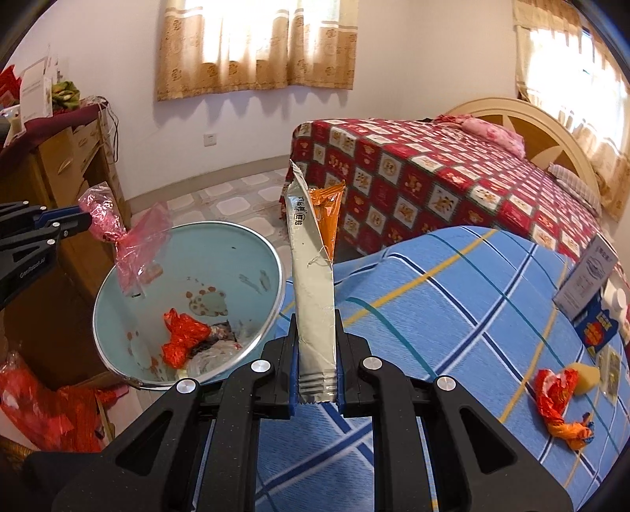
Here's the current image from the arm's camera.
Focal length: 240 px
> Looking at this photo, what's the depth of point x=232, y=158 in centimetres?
162.0 cm.
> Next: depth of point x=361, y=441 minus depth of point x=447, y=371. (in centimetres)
-3.9 cm.
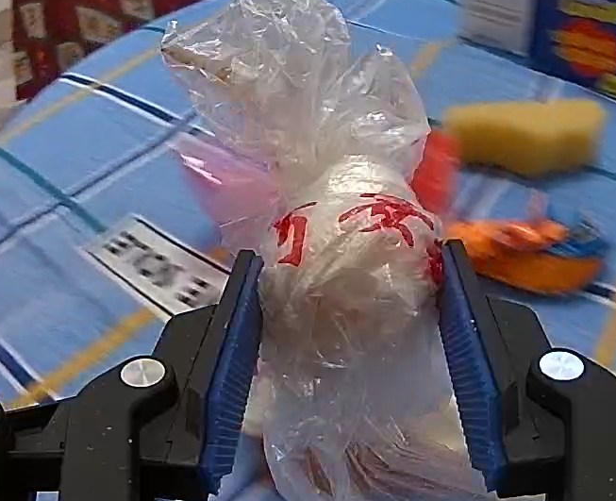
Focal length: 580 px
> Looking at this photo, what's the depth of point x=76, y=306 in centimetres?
22.8 cm.
